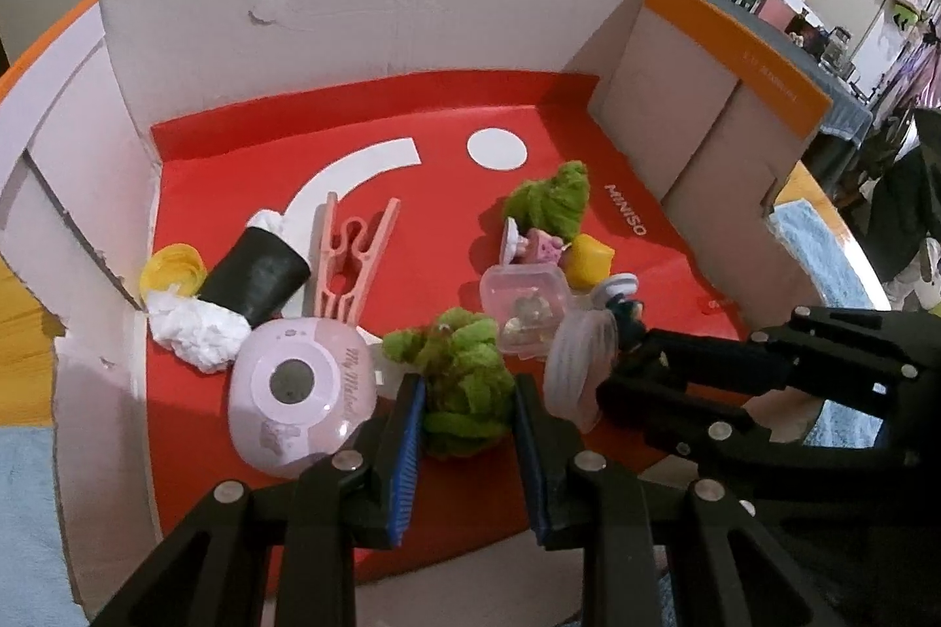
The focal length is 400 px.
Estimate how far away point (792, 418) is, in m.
0.104
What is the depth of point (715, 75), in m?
0.148
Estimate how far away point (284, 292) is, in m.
0.127
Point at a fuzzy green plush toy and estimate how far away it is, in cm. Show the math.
Position in the image: (458, 357)
Opposite edges: (434, 322), (484, 448)
Span in pixels = √((484 − 434)² + (448 − 322)²) = 136 px
True span ≈ 4.1 cm
Distance = focal length × true span ÷ span in pixels = 400 × 4.1 ÷ 136 = 12.1 cm
